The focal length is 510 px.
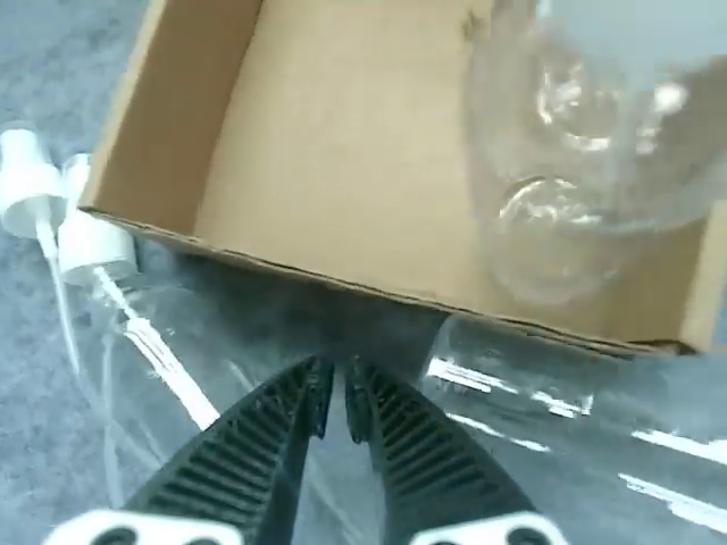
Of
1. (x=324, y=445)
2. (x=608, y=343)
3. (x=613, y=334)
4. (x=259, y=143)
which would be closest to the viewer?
(x=608, y=343)

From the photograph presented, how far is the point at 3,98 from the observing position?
212mm

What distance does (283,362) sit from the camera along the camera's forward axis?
16.0 cm

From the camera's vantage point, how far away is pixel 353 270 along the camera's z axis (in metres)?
0.159

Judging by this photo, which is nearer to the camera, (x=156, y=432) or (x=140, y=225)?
(x=140, y=225)

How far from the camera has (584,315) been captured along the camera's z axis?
14.1 cm

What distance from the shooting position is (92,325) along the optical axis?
18.0 cm

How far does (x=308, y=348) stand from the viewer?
0.523 ft

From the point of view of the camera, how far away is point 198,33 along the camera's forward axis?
0.533 feet

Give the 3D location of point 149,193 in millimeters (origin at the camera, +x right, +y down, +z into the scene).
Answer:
(-69, -24, 155)

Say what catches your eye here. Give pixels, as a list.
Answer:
- uncapped clear bottle (159,362)

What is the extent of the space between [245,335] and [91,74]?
127 mm

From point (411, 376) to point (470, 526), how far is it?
7.6 cm

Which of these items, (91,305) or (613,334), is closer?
(613,334)

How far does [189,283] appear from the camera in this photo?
0.174 meters

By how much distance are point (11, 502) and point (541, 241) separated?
195 mm

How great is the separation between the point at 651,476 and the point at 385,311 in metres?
0.082

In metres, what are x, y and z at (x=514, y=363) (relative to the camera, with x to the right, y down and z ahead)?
(0.038, 0.025, 0.144)
